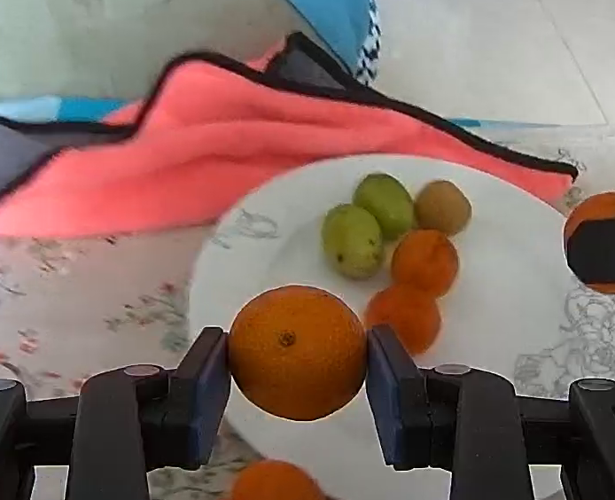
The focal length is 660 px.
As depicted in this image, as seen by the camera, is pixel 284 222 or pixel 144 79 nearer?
pixel 284 222

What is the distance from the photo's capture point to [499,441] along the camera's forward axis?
3.28 inches

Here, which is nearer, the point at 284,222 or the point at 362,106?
the point at 284,222

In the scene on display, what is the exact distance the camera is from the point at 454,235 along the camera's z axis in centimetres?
33.1

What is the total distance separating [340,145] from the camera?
35.7 centimetres

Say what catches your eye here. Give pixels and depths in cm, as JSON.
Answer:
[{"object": "white ceramic plate", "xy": [586, 333], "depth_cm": 28.6}]

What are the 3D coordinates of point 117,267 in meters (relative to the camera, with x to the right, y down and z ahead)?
(-0.091, 0.009, 0.310)

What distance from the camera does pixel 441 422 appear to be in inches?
4.08

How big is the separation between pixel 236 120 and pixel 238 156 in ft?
0.074

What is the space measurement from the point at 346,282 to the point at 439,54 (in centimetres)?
95.1

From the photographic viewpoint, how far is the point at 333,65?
405 millimetres

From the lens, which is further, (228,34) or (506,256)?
(228,34)

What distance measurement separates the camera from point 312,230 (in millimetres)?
324

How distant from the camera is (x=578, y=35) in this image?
1.284m

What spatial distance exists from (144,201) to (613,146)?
0.311 meters

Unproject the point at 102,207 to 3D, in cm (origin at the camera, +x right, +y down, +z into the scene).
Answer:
(-10.1, -2.0, 31.4)

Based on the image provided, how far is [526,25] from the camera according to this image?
1287 millimetres

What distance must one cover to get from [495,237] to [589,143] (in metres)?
0.144
